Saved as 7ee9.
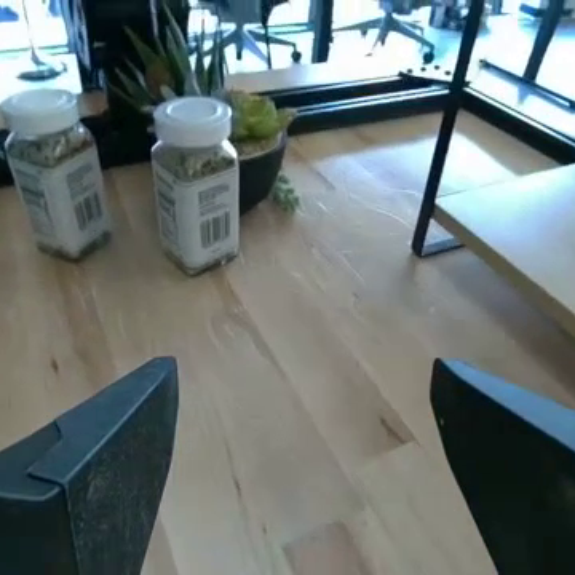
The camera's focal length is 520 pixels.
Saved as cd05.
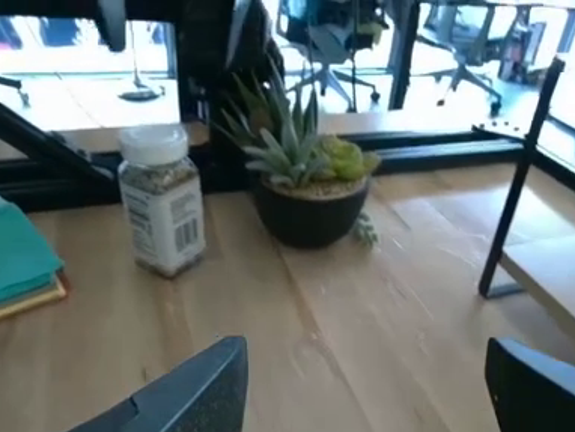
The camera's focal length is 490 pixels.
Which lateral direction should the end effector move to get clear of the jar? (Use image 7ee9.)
right

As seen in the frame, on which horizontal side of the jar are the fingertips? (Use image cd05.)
right

